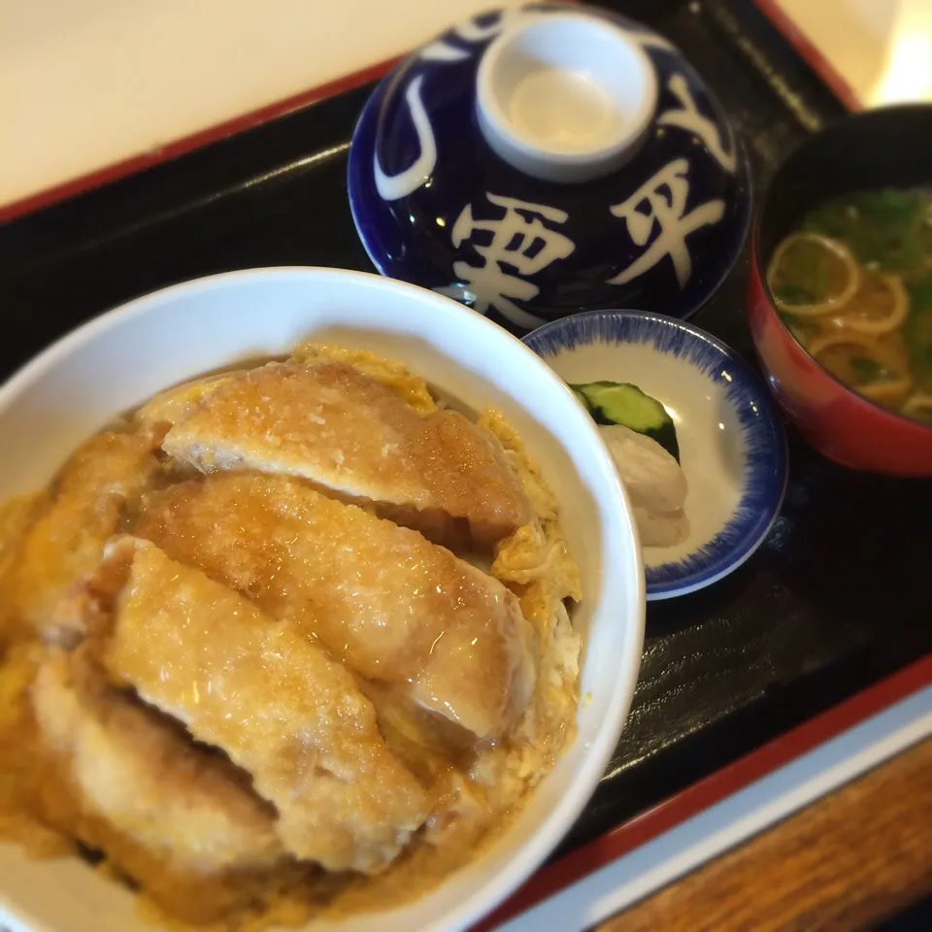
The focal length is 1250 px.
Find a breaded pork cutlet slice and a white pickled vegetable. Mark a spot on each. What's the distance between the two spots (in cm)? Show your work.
Breaded pork cutlet slice: at (357, 589), depth ≈ 27.9 cm
White pickled vegetable: at (650, 485), depth ≈ 35.0 cm
Difference in the image plane ≈ 7.9 cm
Depth difference = 35.0 - 27.9 = 7.1 cm
Distance = √(difference in the image plane² + depth difference²) = √(7.9² + 7.1²) = 10.6 cm
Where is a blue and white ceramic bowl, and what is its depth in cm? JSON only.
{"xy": [703, 431], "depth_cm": 38.2}
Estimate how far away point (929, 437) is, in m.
0.326
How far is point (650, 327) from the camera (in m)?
0.380
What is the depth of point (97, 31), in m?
0.430
